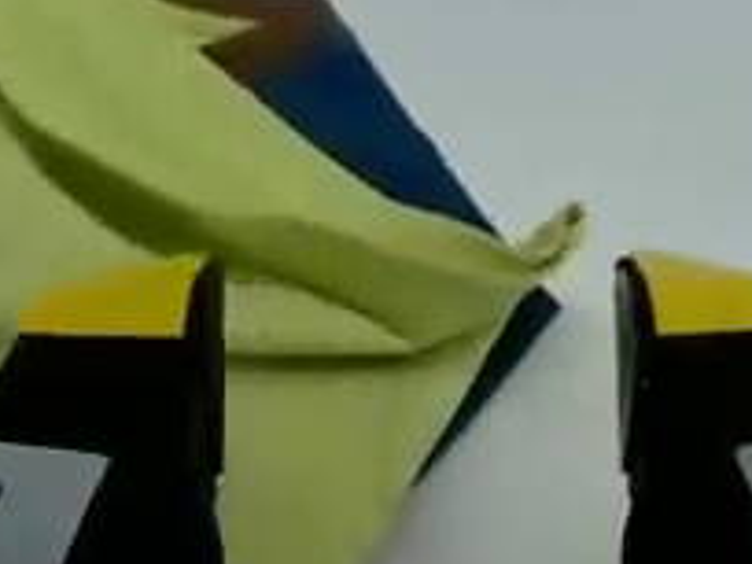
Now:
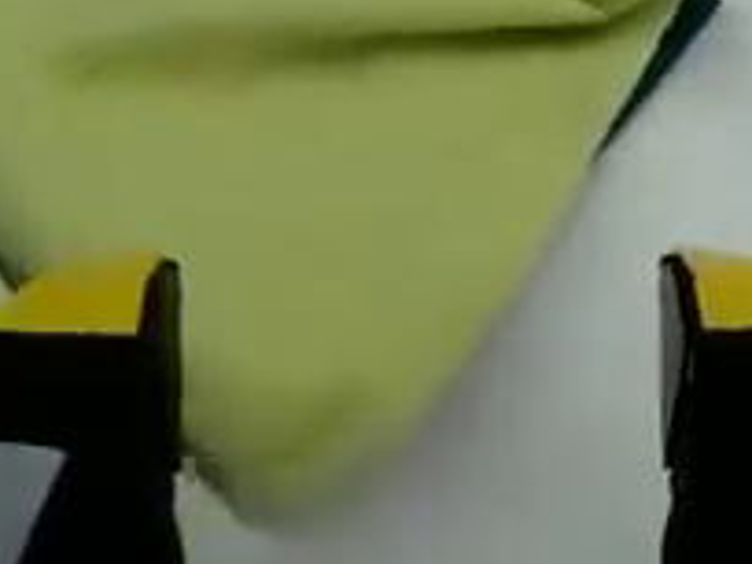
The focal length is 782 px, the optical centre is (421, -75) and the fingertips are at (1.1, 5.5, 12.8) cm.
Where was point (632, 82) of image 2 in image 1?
[449, 413]
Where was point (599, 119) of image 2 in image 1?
[411, 455]
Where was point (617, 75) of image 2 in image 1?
[430, 409]
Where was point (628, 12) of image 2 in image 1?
[440, 345]
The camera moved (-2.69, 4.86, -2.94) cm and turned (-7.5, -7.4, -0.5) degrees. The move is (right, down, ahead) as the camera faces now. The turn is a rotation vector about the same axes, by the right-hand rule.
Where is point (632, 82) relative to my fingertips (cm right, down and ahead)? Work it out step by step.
Same point in image 1: (449, 413)
Lens distortion: too large to triangulate
Depth by eye ≈ 18.5 cm
Right of the camera ≈ 5.2 cm
Down from the camera ≈ 3.9 cm
From the fingertips = (right, down, depth) - fingertips = (5.2, 3.9, 18.5) - (1.1, 5.5, 12.8) = (4.1, -1.6, 5.7) cm
Between the fingers? no
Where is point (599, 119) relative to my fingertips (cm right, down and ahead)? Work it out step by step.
Same point in image 1: (411, 455)
Lens distortion: too large to triangulate
Depth by eye ≈ 18.2 cm
Right of the camera ≈ 4.3 cm
Down from the camera ≈ 4.7 cm
From the fingertips = (right, down, depth) - fingertips = (4.3, 4.7, 18.2) - (1.1, 5.5, 12.8) = (3.2, -0.8, 5.4) cm
Between the fingers? no
